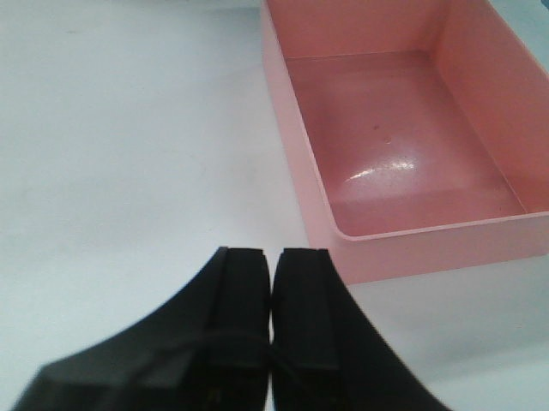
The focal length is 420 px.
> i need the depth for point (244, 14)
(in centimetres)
Somewhere near 57.7 centimetres.
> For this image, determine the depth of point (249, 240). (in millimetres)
About 374 millimetres.
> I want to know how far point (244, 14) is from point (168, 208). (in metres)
Close to 0.325 metres.
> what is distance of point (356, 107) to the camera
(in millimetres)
Close to 481 millimetres.
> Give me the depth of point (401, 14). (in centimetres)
Approximately 48.7 centimetres.
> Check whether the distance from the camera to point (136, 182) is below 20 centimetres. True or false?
False.
